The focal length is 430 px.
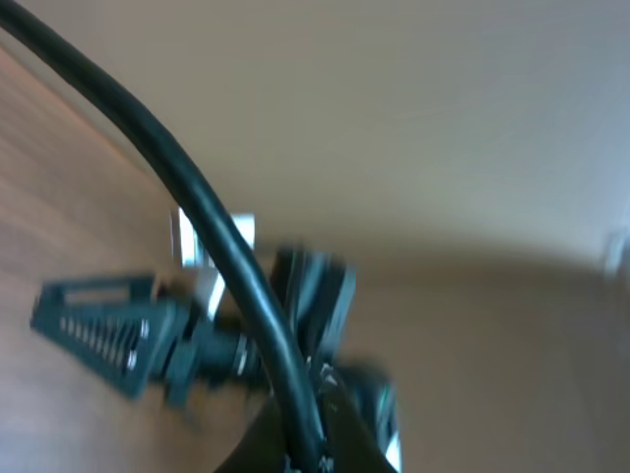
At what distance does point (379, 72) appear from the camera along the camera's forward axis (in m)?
0.48

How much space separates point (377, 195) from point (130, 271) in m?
0.40

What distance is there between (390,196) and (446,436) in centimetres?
52.7

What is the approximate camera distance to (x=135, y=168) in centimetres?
65.5

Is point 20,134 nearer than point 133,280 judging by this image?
No

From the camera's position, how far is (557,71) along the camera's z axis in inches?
18.25

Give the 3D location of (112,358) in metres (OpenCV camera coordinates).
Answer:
(-0.125, 0.075, 0.261)

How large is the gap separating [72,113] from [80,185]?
9.6cm

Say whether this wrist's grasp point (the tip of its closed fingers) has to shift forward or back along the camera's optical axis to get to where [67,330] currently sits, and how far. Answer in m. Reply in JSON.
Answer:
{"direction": "forward", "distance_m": 0.161}

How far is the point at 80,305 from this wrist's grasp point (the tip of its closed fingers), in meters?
0.22

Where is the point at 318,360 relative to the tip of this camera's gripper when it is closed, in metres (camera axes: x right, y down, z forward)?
(0.003, 0.060, 0.228)

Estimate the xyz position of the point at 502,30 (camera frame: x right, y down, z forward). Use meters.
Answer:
(0.187, -0.206, 0.424)

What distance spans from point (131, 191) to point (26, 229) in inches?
7.06

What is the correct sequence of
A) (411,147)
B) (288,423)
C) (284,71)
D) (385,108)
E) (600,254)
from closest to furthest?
(288,423)
(284,71)
(385,108)
(411,147)
(600,254)

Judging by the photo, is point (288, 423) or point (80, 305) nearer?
point (288, 423)

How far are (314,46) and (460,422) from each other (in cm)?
77.9

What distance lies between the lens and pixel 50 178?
519 mm

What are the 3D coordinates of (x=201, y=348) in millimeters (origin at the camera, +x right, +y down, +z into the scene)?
(-80, 79, 298)

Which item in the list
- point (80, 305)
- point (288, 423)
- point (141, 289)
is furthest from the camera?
point (141, 289)

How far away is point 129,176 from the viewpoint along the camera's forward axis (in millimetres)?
642

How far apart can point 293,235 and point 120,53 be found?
0.45m

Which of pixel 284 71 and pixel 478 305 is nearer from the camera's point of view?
pixel 284 71

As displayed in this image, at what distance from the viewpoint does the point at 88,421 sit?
53.3 centimetres

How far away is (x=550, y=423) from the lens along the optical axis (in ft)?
2.70

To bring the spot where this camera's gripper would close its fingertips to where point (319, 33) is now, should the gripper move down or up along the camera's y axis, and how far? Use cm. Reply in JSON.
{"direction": "up", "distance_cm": 24.4}

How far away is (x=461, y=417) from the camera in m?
0.88

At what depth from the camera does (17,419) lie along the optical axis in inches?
17.86
